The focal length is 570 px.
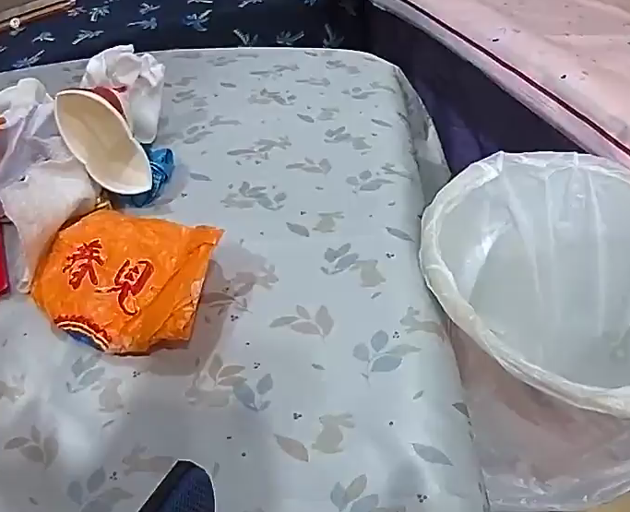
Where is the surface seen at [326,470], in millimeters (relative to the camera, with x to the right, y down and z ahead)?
(3, 97, 250)

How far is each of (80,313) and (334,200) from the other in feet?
0.616

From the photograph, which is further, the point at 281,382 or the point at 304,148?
the point at 304,148

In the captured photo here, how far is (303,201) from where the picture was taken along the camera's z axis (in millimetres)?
400

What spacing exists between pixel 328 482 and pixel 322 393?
5.0cm

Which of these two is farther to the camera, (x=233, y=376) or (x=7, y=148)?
(x=7, y=148)

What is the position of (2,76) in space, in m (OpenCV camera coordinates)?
(-0.408, -0.229, 0.624)

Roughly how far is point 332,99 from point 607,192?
26.1 centimetres

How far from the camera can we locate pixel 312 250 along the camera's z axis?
360 millimetres

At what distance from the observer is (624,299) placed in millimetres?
454

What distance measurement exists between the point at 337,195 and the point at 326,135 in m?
0.089

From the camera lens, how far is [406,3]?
26.57 inches

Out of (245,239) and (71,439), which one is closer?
(71,439)

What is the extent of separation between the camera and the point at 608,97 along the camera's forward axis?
464 millimetres

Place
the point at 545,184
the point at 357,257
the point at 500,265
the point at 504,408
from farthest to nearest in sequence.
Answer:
1. the point at 500,265
2. the point at 545,184
3. the point at 357,257
4. the point at 504,408

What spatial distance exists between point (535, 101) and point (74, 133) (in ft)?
1.343

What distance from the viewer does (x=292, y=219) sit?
38.4 cm

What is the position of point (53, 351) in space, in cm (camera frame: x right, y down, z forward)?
(-15.5, 5.1, 30.7)

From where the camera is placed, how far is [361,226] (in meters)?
0.373

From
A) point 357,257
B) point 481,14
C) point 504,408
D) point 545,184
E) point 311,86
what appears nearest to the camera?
point 504,408

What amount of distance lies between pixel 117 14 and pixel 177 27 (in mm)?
129

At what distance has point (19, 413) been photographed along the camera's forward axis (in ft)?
0.902

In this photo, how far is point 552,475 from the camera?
0.308 meters
